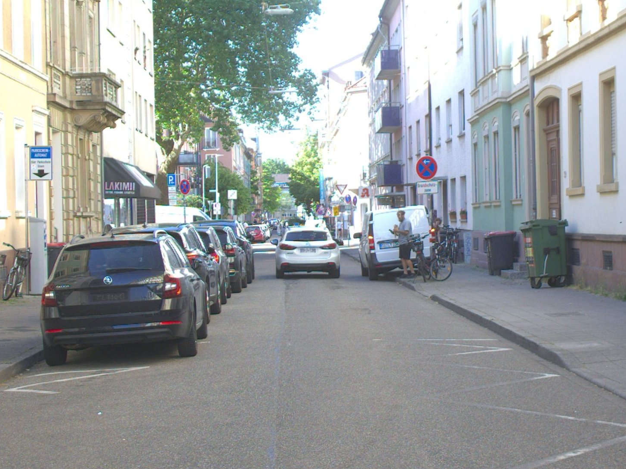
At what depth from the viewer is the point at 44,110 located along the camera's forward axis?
34.3 m

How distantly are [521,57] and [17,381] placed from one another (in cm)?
2384

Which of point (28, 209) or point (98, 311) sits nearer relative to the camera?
point (98, 311)

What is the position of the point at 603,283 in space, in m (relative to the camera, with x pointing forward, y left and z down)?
(27.27, -5.37, 0.91)

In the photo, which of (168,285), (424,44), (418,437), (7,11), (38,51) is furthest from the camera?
(424,44)

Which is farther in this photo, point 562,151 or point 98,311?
point 562,151

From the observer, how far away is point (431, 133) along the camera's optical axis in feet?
209

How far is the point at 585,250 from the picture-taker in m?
29.1

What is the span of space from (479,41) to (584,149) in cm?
1767

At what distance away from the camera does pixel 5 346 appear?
62.5 feet

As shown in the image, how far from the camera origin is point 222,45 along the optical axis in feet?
258

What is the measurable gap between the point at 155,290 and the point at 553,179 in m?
18.2

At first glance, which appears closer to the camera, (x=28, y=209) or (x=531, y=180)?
(x=28, y=209)

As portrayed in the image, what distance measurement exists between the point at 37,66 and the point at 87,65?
7.47 metres

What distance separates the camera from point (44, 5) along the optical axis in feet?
114

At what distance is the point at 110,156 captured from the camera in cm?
4541

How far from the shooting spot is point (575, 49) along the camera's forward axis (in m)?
30.3

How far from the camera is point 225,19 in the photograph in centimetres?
7859

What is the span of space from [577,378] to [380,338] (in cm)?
535

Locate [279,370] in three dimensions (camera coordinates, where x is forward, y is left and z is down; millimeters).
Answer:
(15317, 345, 1406)

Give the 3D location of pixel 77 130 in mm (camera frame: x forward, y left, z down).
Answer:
(38744, 6182, -2705)

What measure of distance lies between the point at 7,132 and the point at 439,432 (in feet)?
69.0

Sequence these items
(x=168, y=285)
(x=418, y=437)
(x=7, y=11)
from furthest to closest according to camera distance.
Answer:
(x=7, y=11) > (x=168, y=285) > (x=418, y=437)
